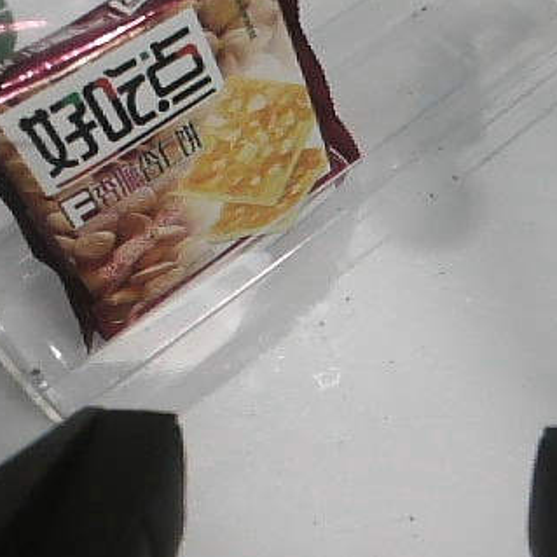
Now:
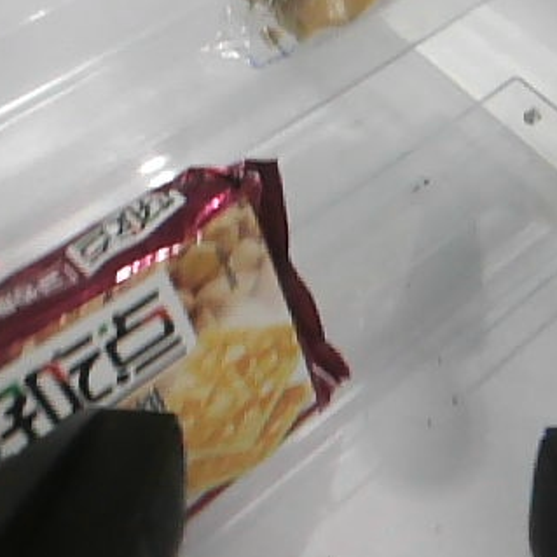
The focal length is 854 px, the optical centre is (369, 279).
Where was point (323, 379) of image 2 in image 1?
[337, 158]
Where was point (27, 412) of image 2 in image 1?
[86, 120]
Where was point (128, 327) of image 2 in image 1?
[165, 57]
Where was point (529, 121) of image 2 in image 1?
out of view
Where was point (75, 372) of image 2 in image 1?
[124, 91]
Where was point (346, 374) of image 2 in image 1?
[357, 156]
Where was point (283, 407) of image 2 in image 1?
[302, 171]
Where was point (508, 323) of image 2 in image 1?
[502, 119]
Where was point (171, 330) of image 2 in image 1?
[202, 68]
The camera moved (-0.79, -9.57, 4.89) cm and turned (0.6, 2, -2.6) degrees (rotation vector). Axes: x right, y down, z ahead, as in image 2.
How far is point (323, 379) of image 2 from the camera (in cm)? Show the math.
Match in image 1: (337, 158)
Lens distortion: small
With the camera's turn undone = (337, 158) rotated by (-0.6, -2, 2.6) degrees = (313, 165)
Shift in y = 165 - 379 = -214 px
Pixels from centre = 165 - 279 = -114 px
Depth = (focal length * move down - pixels from centre * move ahead) / shift = (854 * (-9.57) - (-114) * 4.89) / (-214) = (-8172.78 - (-557.46)) / (-214) = -7615.32 / (-214) = 35.6 cm
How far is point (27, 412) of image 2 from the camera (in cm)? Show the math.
Match in image 1: (86, 120)
Lens distortion: small
With the camera's turn undone = (86, 120) rotated by (-0.6, -2, 2.6) degrees = (61, 114)
Shift in y = 114 - 412 = -298 px
Pixels from centre = 114 - 279 = -165 px
Depth = (focal length * move down - pixels from centre * move ahead) / shift = (854 * (-9.57) - (-165) * 4.89) / (-298) = (-8172.78 - (-806.85)) / (-298) = -7365.93 / (-298) = 24.7 cm
